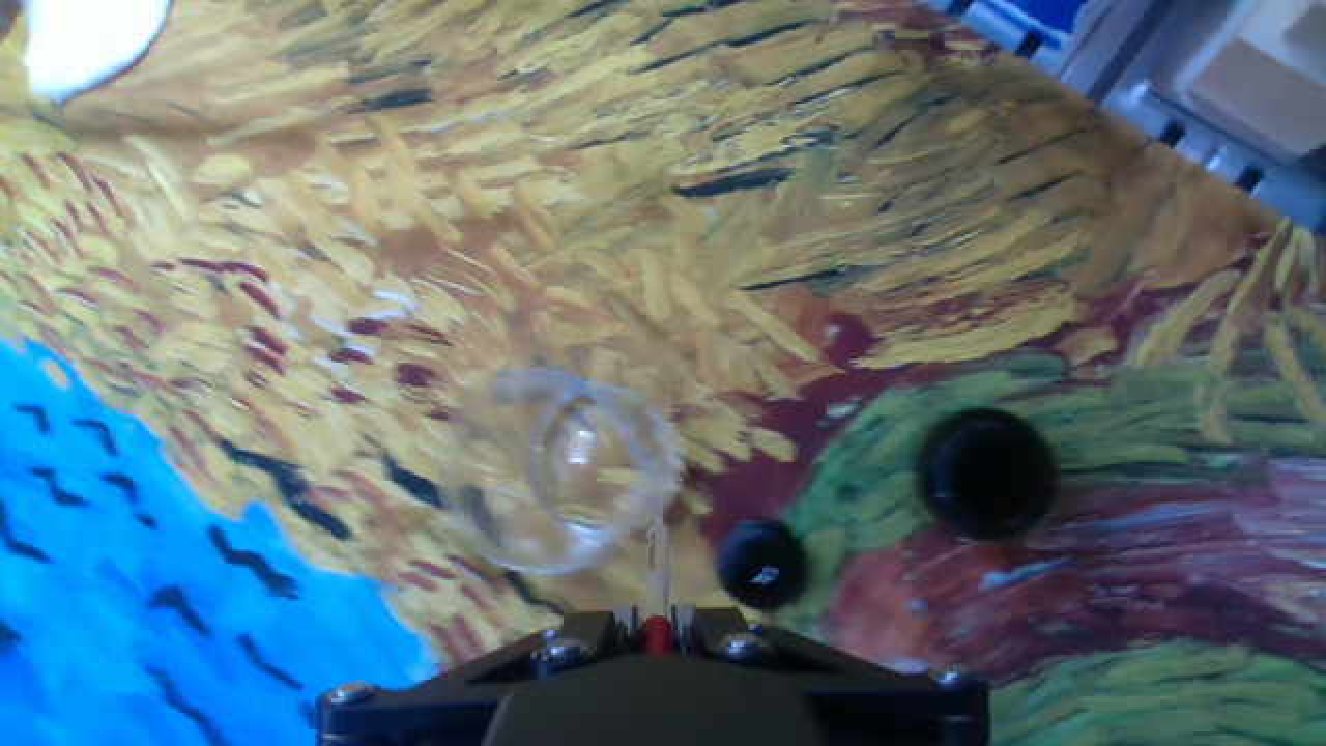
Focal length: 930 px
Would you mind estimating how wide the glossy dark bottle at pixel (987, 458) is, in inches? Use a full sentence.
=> The real-world width of the glossy dark bottle at pixel (987, 458) is close to 2.0 inches.
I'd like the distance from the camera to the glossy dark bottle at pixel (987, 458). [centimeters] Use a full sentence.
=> The glossy dark bottle at pixel (987, 458) lies at roughly 36.3 centimeters from the camera.
